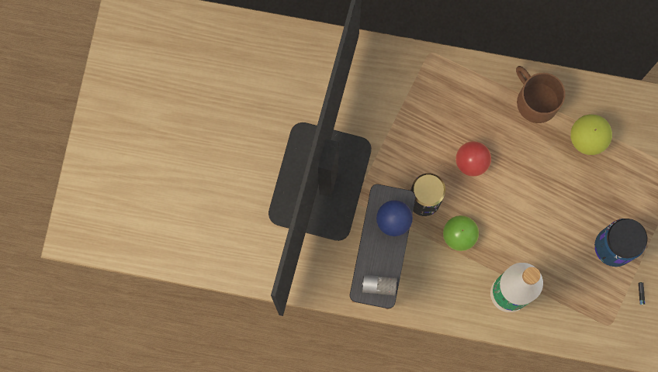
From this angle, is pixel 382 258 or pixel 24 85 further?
pixel 24 85

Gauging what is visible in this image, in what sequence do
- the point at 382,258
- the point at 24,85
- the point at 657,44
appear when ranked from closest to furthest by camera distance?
the point at 382,258 < the point at 657,44 < the point at 24,85

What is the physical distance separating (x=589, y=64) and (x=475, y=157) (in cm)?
89.1

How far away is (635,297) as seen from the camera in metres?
2.62

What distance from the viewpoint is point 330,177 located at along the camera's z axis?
8.038 ft

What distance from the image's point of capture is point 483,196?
2.66 m

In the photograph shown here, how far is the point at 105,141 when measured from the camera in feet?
8.79

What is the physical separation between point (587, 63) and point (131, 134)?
1.28 metres

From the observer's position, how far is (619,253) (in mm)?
2512

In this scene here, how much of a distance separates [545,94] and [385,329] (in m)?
0.94

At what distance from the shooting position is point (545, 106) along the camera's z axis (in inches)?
105.83

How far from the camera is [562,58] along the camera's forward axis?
11.011 feet

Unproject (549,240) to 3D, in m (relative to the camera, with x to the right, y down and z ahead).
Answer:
(0.445, 0.110, 2.640)

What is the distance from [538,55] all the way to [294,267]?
3.871 feet

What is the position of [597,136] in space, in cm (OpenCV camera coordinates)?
(53.3, -9.8, 260.3)

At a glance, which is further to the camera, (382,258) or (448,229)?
(448,229)

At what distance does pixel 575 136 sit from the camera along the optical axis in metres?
2.62
